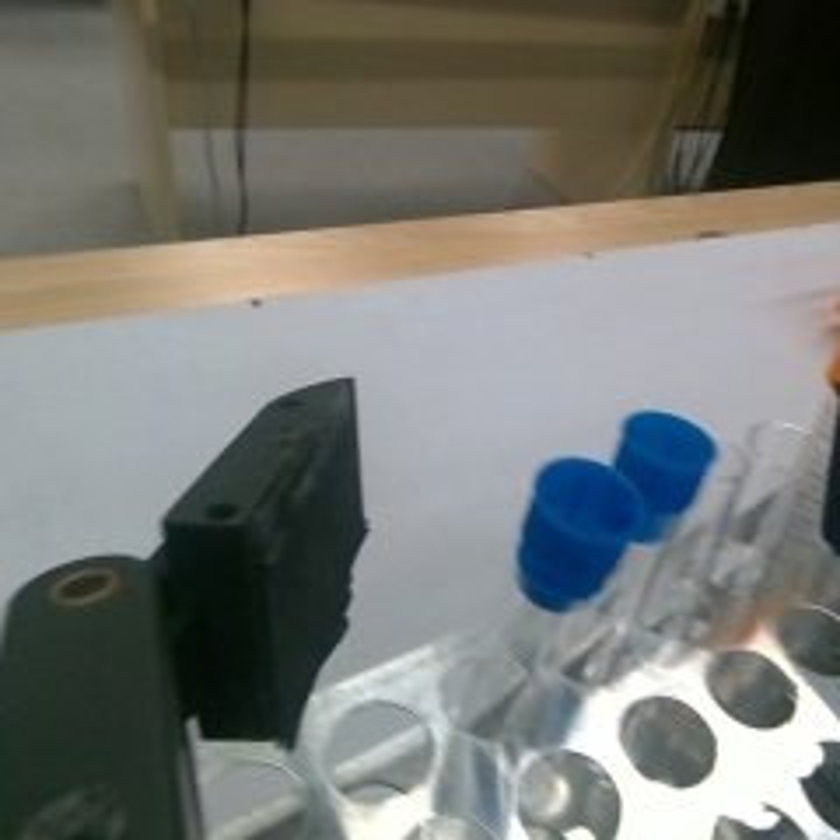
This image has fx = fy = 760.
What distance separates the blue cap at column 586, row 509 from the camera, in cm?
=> 11 cm.
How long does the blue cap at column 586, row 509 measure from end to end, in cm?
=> 2 cm.
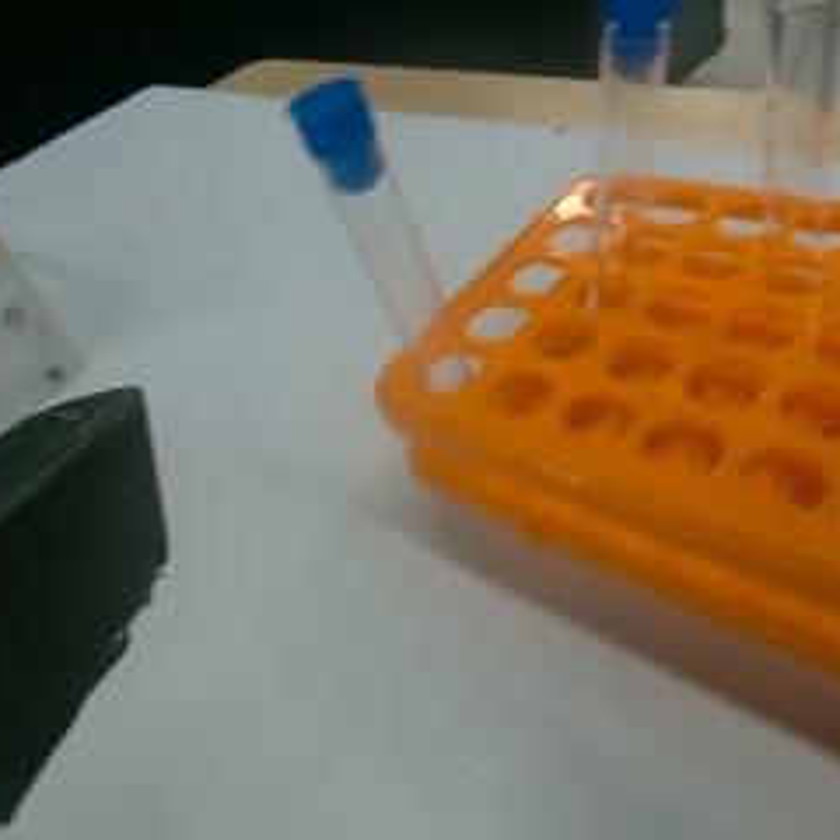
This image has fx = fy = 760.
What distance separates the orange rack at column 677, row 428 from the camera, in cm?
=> 18 cm.
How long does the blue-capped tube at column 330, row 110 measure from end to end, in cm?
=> 8 cm.
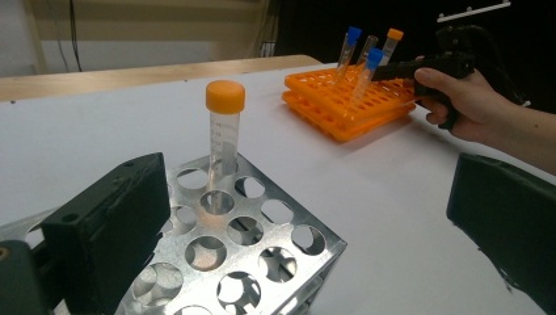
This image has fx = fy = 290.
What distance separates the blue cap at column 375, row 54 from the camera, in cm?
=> 31 cm.
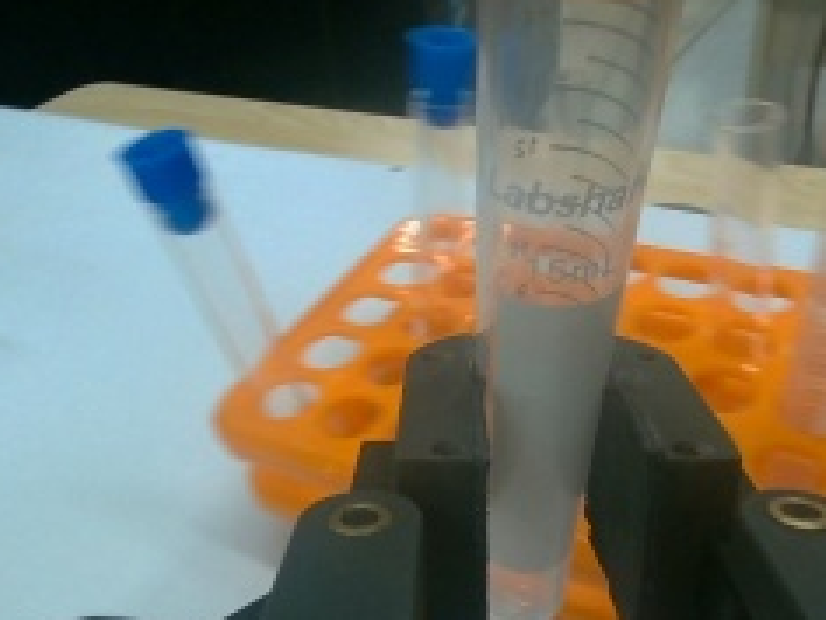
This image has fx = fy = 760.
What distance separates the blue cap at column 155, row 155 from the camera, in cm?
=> 16 cm.
